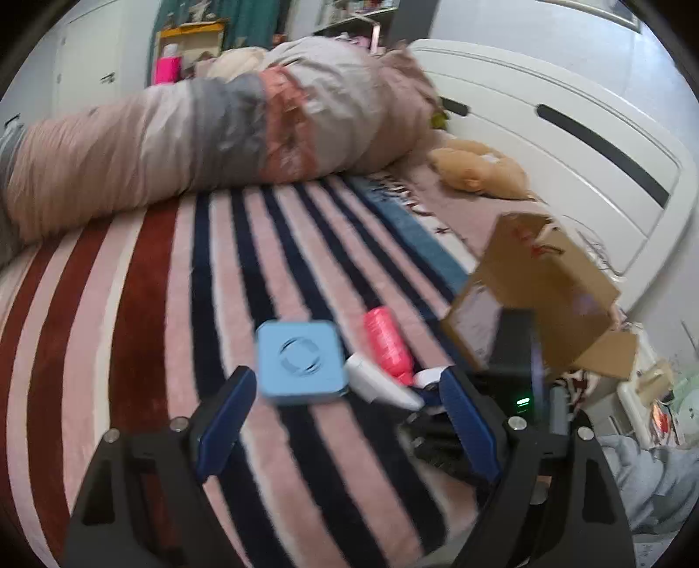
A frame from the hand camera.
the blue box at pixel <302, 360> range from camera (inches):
9
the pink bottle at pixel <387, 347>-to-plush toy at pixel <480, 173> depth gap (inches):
9
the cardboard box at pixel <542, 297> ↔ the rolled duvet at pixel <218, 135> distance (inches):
21
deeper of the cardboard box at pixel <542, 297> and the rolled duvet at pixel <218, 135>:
rolled duvet
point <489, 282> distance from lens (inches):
10
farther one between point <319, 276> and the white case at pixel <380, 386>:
point <319, 276>
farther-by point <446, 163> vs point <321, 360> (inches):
11
